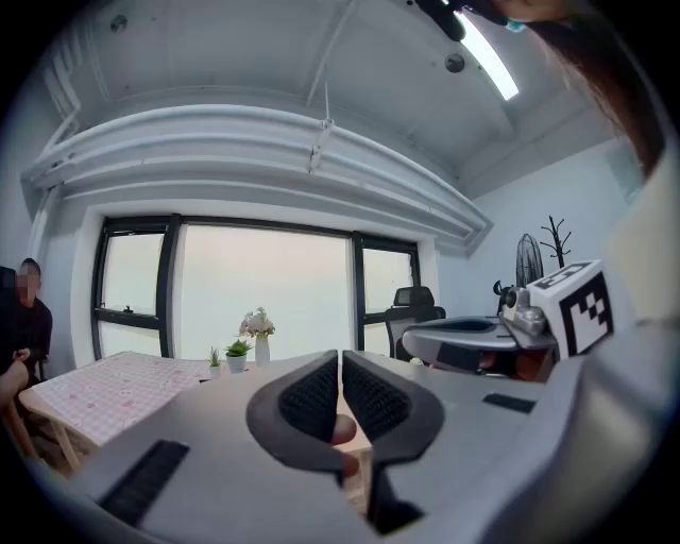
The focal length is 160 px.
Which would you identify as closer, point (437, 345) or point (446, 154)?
point (437, 345)

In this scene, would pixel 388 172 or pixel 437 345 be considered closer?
pixel 437 345

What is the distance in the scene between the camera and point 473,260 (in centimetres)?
214.4

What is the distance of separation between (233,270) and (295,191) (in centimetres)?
84.8

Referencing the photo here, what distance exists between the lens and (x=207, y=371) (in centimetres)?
60.0

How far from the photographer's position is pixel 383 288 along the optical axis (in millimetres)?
1782

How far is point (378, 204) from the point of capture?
1.53 meters

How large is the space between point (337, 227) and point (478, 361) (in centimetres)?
159.1

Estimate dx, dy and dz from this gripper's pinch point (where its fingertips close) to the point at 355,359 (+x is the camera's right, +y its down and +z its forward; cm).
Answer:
(0.2, 0.4, -1.4)

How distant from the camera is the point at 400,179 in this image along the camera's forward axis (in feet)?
4.00

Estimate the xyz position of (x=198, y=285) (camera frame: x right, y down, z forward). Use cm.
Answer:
(-119.4, 12.0, 108.3)

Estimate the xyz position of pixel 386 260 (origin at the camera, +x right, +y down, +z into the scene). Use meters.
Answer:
(0.547, -0.122, 1.866)

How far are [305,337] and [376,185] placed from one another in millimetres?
1481

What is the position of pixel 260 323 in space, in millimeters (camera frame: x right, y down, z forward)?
(-381, 252, 701)

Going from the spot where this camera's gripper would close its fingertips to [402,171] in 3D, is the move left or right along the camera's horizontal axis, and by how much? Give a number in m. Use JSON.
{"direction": "right", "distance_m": 0.482}

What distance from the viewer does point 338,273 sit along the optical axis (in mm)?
1627

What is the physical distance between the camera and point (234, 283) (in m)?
1.22

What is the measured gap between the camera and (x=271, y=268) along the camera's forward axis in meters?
1.36

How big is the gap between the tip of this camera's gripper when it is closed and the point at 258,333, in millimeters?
792

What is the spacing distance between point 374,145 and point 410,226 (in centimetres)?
105.2

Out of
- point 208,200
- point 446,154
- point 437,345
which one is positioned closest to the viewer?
point 437,345

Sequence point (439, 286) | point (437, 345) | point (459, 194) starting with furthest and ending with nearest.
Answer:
point (439, 286) > point (459, 194) > point (437, 345)

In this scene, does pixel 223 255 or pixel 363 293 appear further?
pixel 363 293

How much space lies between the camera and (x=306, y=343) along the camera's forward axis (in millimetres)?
1377

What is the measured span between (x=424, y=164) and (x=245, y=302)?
288.4cm

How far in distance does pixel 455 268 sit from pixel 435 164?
1.77m

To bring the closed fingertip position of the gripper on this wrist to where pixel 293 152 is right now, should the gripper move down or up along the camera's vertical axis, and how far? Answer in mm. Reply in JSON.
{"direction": "up", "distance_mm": 819}
